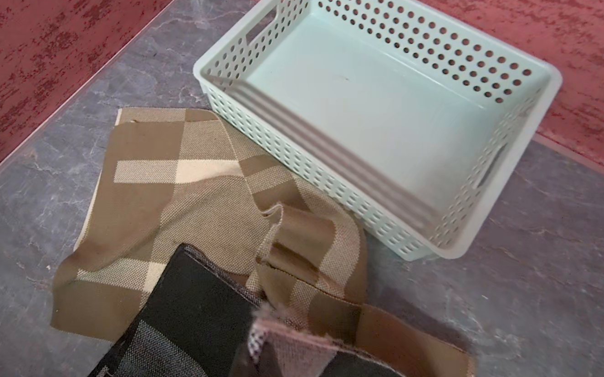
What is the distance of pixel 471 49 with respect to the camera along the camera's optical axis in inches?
16.22

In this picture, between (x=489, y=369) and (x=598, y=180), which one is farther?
(x=598, y=180)

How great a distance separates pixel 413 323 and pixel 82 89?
55.5 cm

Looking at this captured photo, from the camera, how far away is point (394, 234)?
13.54 inches

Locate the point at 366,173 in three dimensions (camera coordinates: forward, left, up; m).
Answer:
(0.422, -0.079, 0.018)

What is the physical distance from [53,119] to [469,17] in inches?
22.79

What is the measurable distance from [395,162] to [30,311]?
0.488 m

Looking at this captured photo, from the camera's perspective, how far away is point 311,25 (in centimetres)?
50.0

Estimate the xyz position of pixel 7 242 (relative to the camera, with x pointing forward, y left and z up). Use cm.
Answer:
(34.0, 38.7, -6.6)

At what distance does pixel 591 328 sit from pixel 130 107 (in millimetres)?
617

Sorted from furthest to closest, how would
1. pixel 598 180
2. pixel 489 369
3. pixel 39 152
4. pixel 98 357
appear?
pixel 598 180 > pixel 39 152 > pixel 489 369 > pixel 98 357

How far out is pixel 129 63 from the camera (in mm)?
469

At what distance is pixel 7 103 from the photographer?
1.302ft

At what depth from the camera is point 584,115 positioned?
42.8 centimetres

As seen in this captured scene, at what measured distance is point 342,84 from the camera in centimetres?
47.3

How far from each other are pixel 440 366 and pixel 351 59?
386 mm

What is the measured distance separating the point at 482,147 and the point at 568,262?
0.491 ft

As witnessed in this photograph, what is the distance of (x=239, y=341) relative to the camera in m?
0.293

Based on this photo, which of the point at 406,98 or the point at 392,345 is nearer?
the point at 392,345

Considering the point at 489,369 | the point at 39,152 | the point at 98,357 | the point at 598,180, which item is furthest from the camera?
the point at 598,180

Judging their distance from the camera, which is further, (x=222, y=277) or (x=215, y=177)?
(x=215, y=177)

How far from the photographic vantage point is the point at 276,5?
42.7cm

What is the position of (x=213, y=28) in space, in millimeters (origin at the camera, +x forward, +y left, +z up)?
(510, 155, 255)
